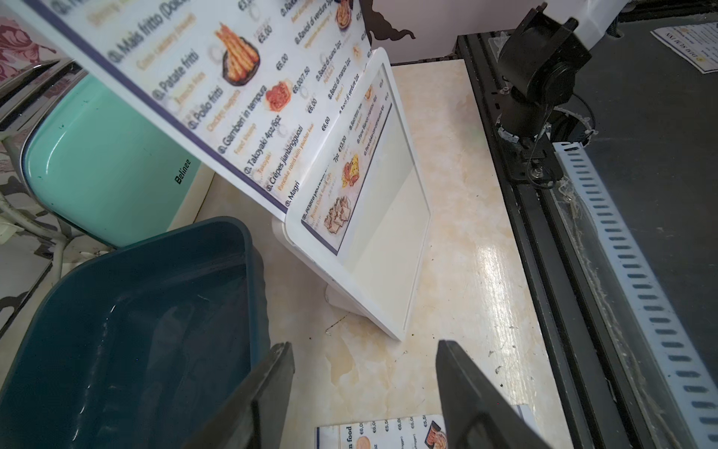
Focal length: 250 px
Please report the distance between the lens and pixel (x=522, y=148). 38.7 cm
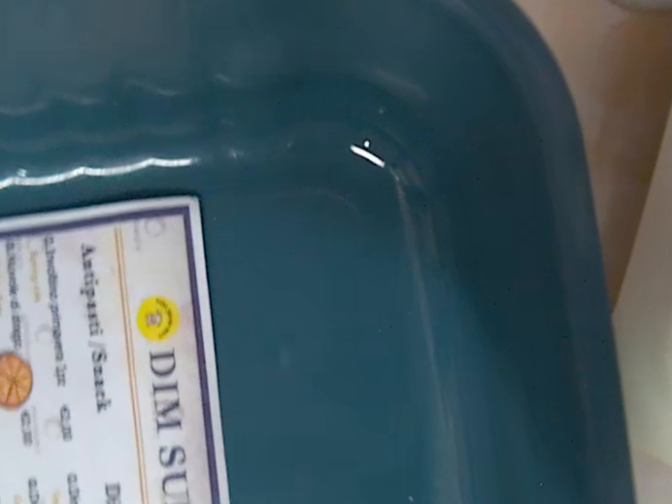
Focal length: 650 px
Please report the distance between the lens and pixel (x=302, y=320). 19.8 cm
